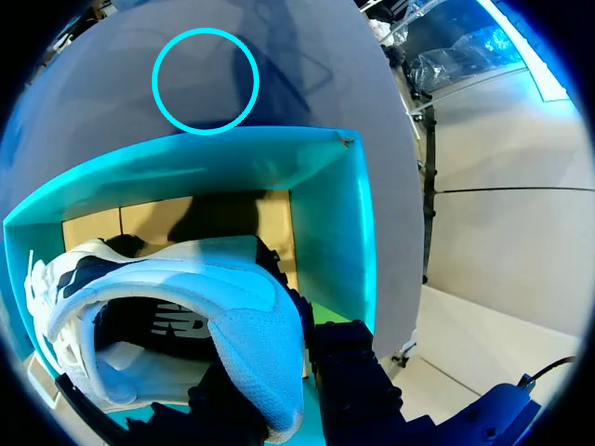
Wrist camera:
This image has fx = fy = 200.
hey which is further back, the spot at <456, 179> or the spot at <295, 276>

It would be the spot at <456, 179>.

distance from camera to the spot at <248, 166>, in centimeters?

Approximately 12.4 cm.

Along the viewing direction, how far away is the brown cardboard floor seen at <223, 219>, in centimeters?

Depth: 20.6 cm.

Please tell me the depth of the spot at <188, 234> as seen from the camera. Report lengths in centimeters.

About 19.5 cm.

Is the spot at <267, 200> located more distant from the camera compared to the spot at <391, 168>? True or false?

false

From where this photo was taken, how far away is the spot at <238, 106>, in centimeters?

The depth is 20.4 cm.

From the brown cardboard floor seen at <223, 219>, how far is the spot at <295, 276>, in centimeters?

Looks like 10.6 cm.

